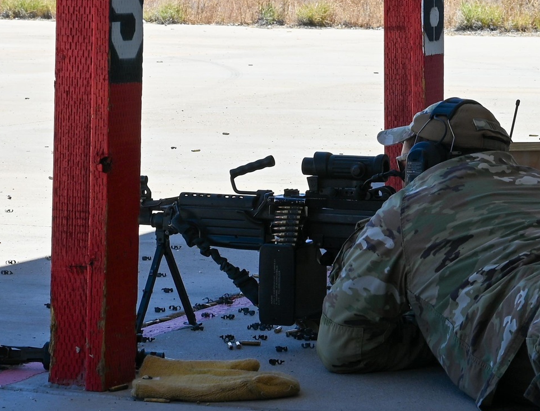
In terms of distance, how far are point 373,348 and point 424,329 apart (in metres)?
0.31

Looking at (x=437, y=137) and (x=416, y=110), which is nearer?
(x=437, y=137)

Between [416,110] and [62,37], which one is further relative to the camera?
[416,110]

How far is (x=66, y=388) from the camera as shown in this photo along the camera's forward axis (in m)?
6.78

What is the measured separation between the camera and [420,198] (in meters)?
6.77

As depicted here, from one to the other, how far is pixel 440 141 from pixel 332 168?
81 cm

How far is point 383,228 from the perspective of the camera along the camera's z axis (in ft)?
22.3

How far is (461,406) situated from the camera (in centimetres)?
640

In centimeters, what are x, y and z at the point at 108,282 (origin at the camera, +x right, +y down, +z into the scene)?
(-56, 27, 660)

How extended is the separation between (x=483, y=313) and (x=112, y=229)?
1325mm

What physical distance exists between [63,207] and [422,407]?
4.77 ft

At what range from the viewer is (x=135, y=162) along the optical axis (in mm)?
6812

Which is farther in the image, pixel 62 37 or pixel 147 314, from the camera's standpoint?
pixel 147 314

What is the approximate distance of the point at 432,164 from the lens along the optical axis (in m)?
7.08

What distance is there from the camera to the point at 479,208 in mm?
6681

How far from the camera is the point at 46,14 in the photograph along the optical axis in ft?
160

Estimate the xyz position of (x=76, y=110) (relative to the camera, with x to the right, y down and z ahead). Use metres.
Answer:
(-0.67, -0.33, 6.61)

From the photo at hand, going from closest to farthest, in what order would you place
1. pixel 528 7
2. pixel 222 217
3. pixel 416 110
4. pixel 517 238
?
pixel 517 238 → pixel 222 217 → pixel 416 110 → pixel 528 7

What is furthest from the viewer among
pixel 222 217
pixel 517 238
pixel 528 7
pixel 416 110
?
pixel 528 7

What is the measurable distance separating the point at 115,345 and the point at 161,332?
2.01 m

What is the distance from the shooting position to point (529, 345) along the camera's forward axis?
577cm

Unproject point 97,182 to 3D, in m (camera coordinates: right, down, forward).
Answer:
(-0.59, -0.08, 6.51)

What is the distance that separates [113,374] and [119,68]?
109 cm
